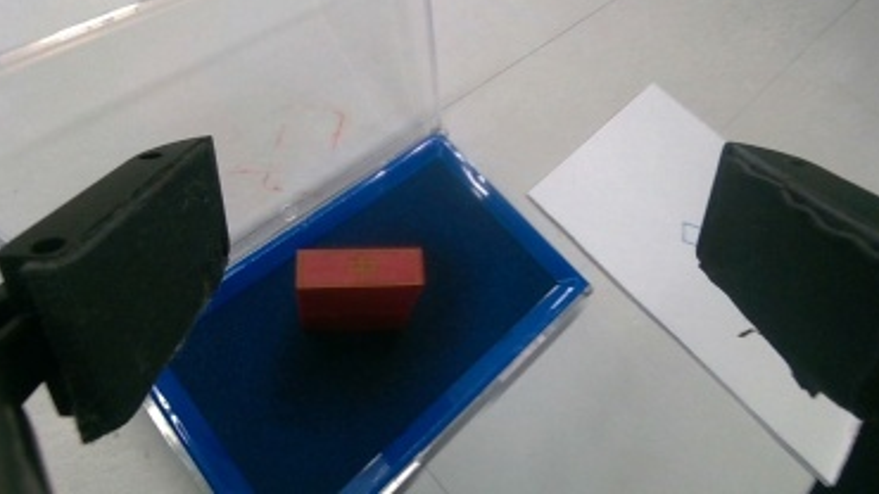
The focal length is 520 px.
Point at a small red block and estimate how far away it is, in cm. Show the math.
Pixel: (357, 286)
Edge pixels: (295, 289), (421, 289)
Size in pixels = 421 − 295 = 126 px
Physical size ≈ 3.2 cm
Depth = focal length × physical size ÷ size in pixels = 520 × 3.2 ÷ 126 = 13.2 cm
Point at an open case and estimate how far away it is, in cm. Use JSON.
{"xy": [283, 400], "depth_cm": 15.4}
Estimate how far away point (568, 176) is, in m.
0.225
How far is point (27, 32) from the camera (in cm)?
21.4
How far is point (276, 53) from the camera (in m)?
0.230
